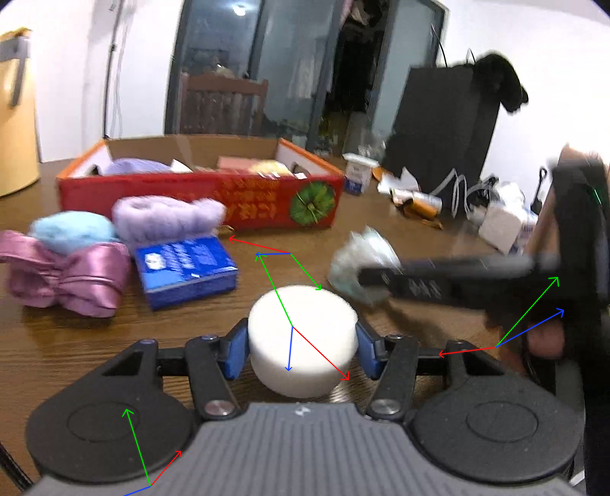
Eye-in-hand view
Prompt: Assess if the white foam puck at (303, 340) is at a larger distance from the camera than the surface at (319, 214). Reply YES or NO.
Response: NO

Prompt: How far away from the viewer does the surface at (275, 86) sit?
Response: 1902 millimetres

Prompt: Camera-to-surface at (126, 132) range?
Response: 1479 millimetres

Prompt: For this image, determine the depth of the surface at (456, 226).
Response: 489 millimetres

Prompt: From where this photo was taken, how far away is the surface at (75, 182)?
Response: 202 millimetres

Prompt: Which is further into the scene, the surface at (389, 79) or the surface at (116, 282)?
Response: The surface at (389, 79)

